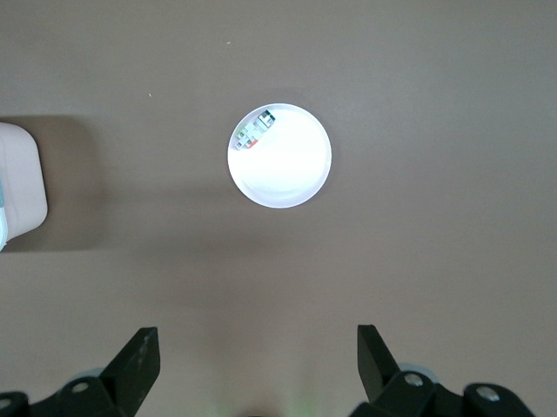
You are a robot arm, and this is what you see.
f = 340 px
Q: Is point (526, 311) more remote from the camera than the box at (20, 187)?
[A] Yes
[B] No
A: A
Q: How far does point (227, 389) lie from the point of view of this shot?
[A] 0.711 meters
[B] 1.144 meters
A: A
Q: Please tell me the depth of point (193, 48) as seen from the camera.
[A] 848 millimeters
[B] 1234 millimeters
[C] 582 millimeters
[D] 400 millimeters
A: C
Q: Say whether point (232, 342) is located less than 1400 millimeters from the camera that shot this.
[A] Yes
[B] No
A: A
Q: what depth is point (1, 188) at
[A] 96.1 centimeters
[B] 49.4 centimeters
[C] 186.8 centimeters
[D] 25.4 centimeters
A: B
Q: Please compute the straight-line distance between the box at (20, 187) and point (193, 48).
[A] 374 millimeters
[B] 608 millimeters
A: A
